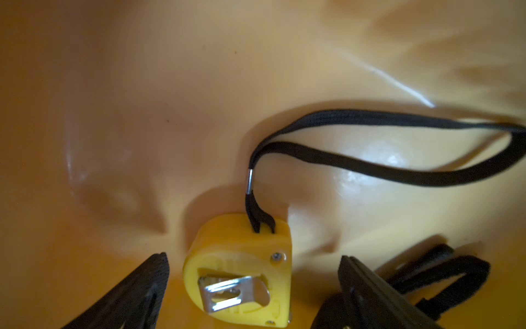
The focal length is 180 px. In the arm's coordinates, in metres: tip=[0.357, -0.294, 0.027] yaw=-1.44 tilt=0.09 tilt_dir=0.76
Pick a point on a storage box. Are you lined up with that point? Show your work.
Storage box: at (142, 113)
Where the gripper would land: (256, 265)
Error right in the image ≈ -0.049 m
Error up in the image ≈ 0.071 m
Image right, in the arm's axes = (cos(yaw), sin(yaw)) = (cos(-1.44), sin(-1.44)) = (0.130, -0.991)
Image up, in the arm's axes = (-sin(yaw), cos(yaw)) = (0.991, 0.130)
Move = error right · image right + error up · image up = -0.049 · (0.130, -0.991) + 0.071 · (0.991, 0.130) = (0.064, 0.058) m
New position = tip + move = (0.357, -0.294) + (0.064, 0.058) = (0.421, -0.236) m
Distance to move = √(0.064² + 0.058²) = 0.086 m
Lined up (within 0.02 m)? 0.086 ≥ 0.02, so no
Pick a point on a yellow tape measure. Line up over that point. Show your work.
Yellow tape measure: at (228, 248)
Where the gripper would land: (256, 265)
Error right in the image ≈ -0.011 m
Error up in the image ≈ 0.023 m
Image right, in the arm's axes = (cos(yaw), sin(yaw)) = (cos(-1.44), sin(-1.44)) = (0.130, -0.991)
Image up, in the arm's axes = (-sin(yaw), cos(yaw)) = (0.991, 0.130)
Move = error right · image right + error up · image up = -0.011 · (0.130, -0.991) + 0.023 · (0.991, 0.130) = (0.021, 0.014) m
New position = tip + move = (0.357, -0.294) + (0.021, 0.014) = (0.378, -0.280) m
Distance to move = √(0.021² + 0.014²) = 0.025 m
Lined up before moving (within 0.02 m)? 0.025 ≥ 0.02, so no
